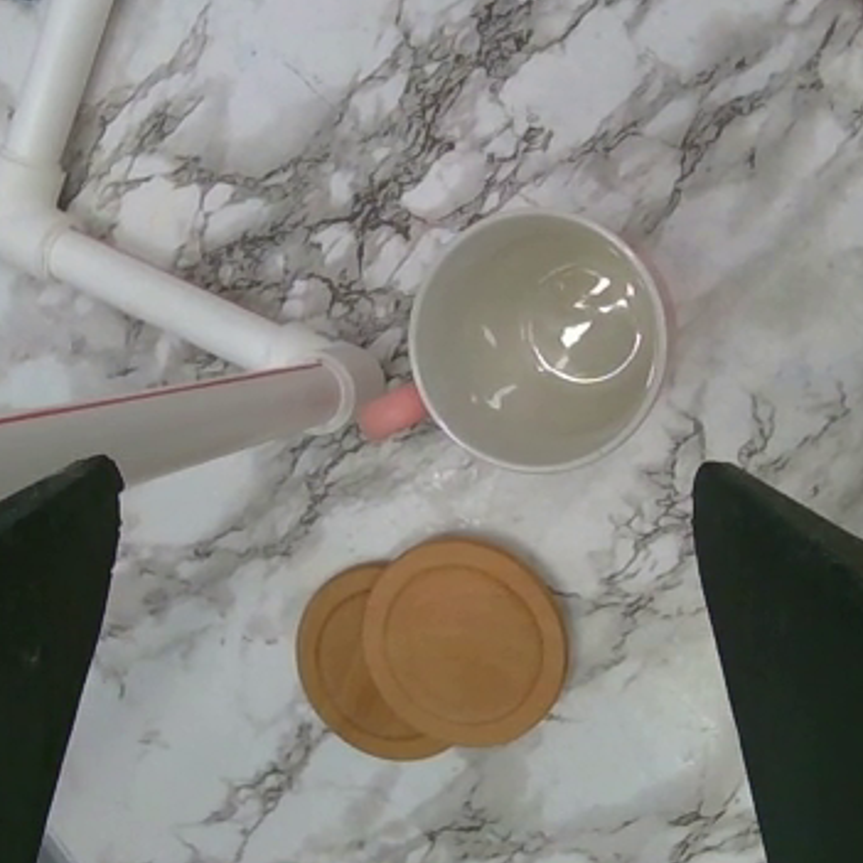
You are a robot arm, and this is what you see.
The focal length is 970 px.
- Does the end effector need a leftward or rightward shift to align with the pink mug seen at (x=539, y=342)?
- Right
